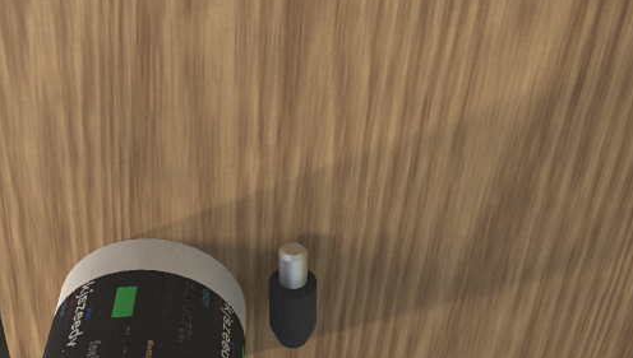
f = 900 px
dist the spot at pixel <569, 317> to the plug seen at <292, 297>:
10.0 centimetres.
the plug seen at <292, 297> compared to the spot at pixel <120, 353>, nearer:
The spot at pixel <120, 353>.
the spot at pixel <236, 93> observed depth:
25.8 centimetres.
